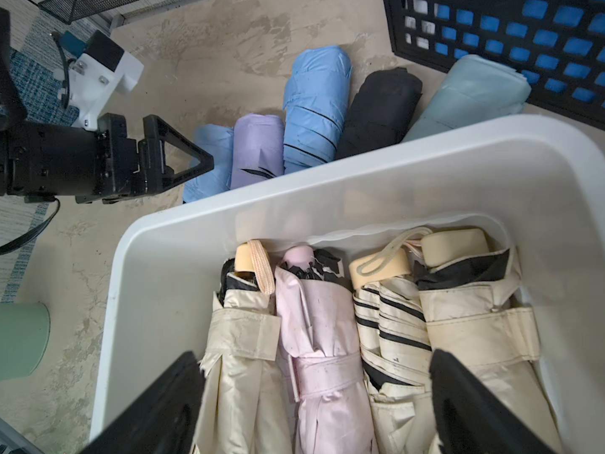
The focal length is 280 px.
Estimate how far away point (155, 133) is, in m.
0.26
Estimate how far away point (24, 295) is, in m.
0.51
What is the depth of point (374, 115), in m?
0.28
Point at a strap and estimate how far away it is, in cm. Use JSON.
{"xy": [495, 338], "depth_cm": 18.7}
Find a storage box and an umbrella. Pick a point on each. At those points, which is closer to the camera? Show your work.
Storage box: pixel (514, 176), depth ~ 16.1 cm
Umbrella: pixel (334, 438), depth ~ 19.5 cm
Comparison: 16.1 < 19.5
Closer to the camera: storage box
